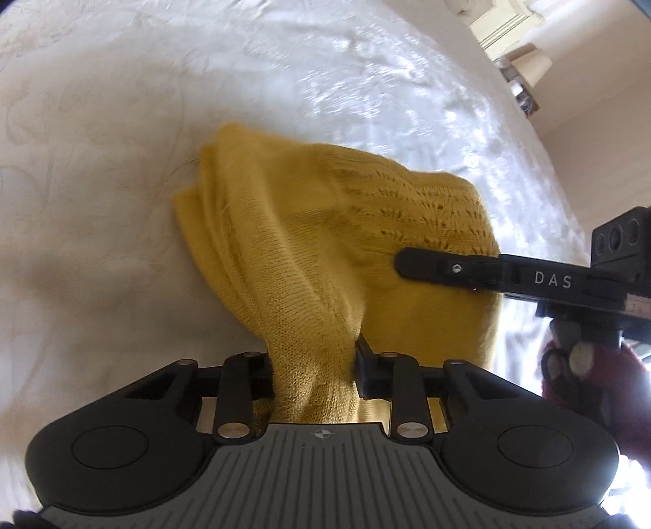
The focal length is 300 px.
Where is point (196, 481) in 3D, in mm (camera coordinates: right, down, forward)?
(-24, 40, 44)

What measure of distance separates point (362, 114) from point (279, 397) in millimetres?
269

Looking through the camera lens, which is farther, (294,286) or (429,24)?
(429,24)

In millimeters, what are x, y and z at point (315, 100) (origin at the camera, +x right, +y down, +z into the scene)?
(-7, -152, 238)

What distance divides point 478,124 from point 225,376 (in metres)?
0.656

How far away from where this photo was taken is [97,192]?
0.121 metres

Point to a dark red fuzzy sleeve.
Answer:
[590, 374]

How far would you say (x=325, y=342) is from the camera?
11.7 centimetres

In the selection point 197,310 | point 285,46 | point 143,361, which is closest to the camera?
point 143,361

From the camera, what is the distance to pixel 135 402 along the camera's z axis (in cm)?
6.4

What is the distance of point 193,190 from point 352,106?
0.196 m

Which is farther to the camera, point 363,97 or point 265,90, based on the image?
point 363,97

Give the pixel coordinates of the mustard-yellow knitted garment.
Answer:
(326, 244)

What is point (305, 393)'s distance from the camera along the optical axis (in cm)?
10.6

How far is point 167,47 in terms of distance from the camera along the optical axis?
0.169 m

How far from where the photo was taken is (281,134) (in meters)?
0.202

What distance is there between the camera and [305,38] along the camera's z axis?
278mm

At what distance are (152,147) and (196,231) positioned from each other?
0.063m

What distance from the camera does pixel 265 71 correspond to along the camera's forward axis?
218mm
